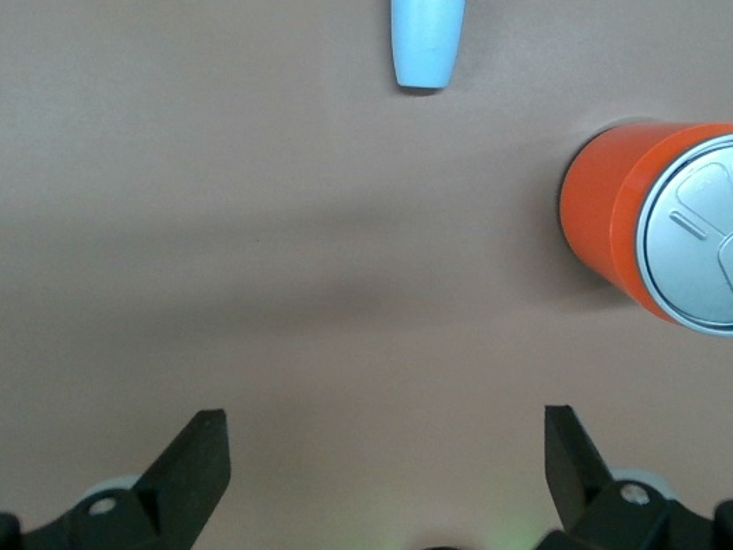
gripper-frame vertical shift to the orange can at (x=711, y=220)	up 1.1 inches
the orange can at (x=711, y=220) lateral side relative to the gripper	right
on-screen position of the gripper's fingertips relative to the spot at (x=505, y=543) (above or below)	above
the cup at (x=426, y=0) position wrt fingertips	right 0.7 inches, up 9.0 inches, forward 15.1 inches
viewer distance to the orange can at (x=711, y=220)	16.6 inches
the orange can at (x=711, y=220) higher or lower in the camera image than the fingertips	higher
